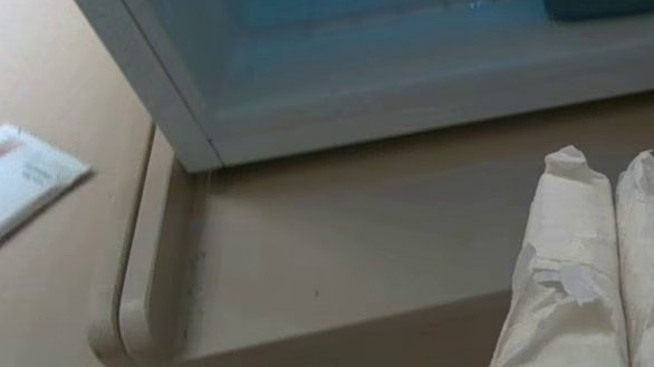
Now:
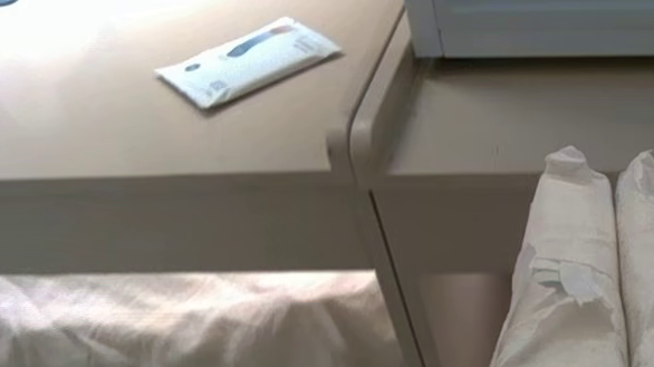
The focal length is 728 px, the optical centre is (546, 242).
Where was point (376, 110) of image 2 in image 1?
[148, 277]
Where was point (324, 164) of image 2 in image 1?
[96, 366]
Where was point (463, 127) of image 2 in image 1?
[269, 265]
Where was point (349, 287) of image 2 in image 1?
out of view
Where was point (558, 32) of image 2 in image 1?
[360, 116]
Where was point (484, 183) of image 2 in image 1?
[312, 341]
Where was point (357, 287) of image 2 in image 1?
out of view
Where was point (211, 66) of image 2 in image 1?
out of view
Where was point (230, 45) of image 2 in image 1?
out of view
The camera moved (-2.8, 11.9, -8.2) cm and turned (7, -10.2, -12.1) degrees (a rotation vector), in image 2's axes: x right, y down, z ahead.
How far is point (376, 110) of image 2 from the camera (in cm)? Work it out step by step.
In image 1: (148, 277)
Lens distortion: small
With the camera's turn undone = (148, 277) rotated by (-7, 10.2, 12.1) degrees = (293, 295)
Parallax in y = 295 - 110 = 185 px
Pixels from centre = 295 - 242 = 53 px
Depth = (focal length * move down - pixels from centre * move ahead) / parallax = (728 * 11.9 - 53 * (-8.2)) / 185 = (8663.2 - (-434.6)) / 185 = 9097.8 / 185 = 49.2 cm
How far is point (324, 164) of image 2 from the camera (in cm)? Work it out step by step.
In image 1: (96, 366)
Lens distortion: small
With the camera's turn undone = (96, 366) rotated by (-7, 10.2, 12.1) degrees = (228, 365)
Parallax in y = 365 - 164 = 201 px
Pixels from centre = 365 - 242 = 123 px
Depth = (focal length * move down - pixels from centre * move ahead) / parallax = (728 * 11.9 - 123 * (-8.2)) / 201 = (8663.2 - (-1008.6)) / 201 = 9671.8 / 201 = 48.1 cm
